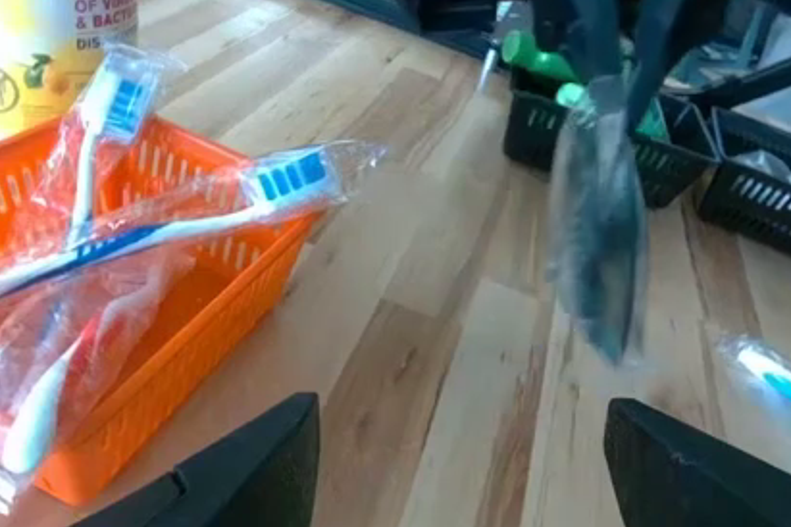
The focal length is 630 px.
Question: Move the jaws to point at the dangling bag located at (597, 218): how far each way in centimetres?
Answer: 5.1 cm to the right; 1.9 cm up

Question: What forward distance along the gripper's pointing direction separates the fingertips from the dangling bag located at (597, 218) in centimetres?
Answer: ~10.6 cm

